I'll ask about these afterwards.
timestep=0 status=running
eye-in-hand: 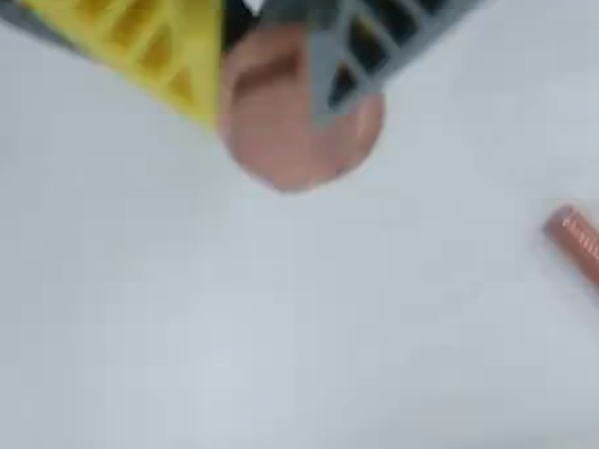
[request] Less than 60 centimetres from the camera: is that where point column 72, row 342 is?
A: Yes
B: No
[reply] A
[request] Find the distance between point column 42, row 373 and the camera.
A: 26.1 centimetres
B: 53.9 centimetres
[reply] A
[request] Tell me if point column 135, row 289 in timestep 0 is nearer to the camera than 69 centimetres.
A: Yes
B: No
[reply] A
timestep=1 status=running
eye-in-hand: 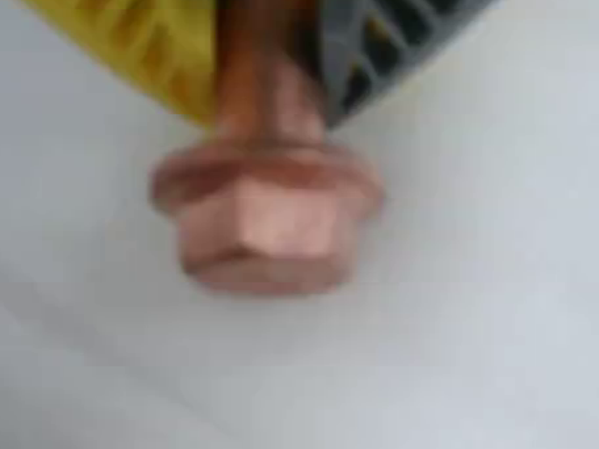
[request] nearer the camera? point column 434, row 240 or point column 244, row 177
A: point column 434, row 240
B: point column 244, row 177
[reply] B
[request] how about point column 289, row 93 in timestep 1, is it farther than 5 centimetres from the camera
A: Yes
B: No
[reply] A
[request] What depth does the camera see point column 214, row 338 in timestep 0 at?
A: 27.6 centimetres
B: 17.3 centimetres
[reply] A
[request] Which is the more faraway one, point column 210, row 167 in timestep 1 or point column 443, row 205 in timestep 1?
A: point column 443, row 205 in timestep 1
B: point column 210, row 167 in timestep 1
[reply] A
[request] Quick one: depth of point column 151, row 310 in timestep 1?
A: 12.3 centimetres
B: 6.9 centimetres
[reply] A
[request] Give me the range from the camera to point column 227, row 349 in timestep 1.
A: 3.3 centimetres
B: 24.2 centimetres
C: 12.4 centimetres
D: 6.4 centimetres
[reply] C
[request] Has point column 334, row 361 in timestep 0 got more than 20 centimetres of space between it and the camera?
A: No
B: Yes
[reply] B
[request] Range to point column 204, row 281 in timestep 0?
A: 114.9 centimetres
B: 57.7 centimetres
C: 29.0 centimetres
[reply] C
